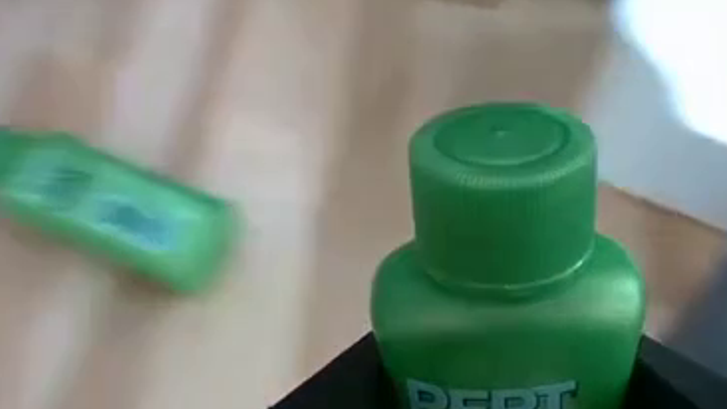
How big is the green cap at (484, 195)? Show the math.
Actual size ≈ 2.3 cm
Edge pixels: (412, 195), (594, 195)
Size in the image = 594 - 412 = 182 px
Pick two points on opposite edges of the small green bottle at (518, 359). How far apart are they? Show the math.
Actual size ≈ 3.3 cm
Edge pixels: (384, 359), (632, 359)
Size in the image = 632 - 384 = 248 px
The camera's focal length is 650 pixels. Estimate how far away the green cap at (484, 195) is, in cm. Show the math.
Distance from the camera = focal length · actual size / size in the image = 650 · 2.3 / 182 = 8.2 cm
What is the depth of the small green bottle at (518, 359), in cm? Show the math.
Distance from the camera = focal length · actual size / size in the image = 650 · 3.3 / 248 = 8.6 cm
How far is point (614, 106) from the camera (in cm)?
27.4
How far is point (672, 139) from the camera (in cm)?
26.7
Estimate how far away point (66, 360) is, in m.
0.225
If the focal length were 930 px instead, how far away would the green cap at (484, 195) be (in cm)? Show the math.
Distance from the camera = focal length · actual size / size in the image = 930 · 2.3 / 182 = 11.8 cm
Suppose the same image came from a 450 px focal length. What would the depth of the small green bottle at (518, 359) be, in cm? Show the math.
Distance from the camera = focal length · actual size / size in the image = 450 · 3.3 / 248 = 6.0 cm
